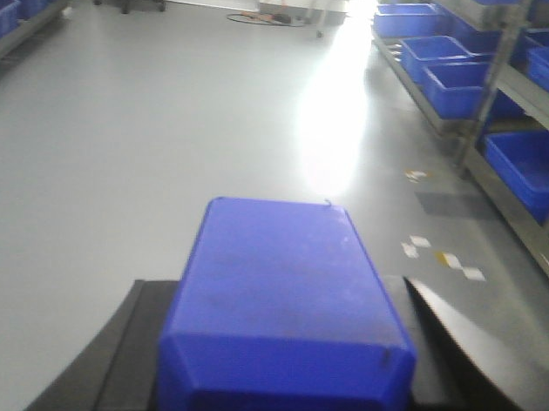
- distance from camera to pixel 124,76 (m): 2.70
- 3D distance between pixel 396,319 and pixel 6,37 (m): 2.93
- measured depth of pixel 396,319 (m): 0.08
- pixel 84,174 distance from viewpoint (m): 1.83
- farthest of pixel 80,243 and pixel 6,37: pixel 6,37
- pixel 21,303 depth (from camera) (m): 1.29
